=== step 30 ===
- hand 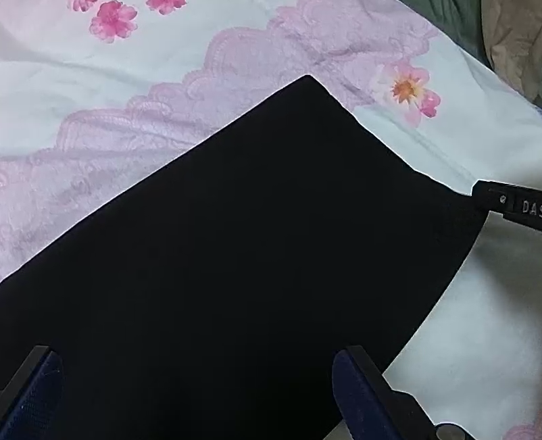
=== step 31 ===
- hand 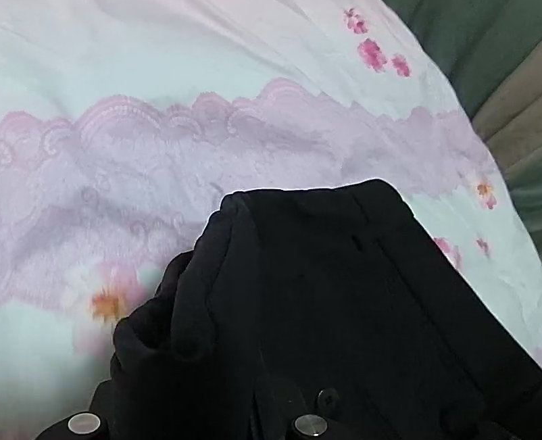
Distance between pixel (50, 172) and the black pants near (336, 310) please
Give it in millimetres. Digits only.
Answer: 189
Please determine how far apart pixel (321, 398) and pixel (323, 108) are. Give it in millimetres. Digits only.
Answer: 273
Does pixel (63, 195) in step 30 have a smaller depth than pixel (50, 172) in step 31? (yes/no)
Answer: No
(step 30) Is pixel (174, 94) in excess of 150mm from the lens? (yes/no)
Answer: Yes
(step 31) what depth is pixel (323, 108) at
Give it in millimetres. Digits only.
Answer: 389
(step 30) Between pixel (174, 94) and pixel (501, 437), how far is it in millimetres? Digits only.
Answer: 346
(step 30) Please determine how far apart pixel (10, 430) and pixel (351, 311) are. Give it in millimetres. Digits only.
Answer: 207
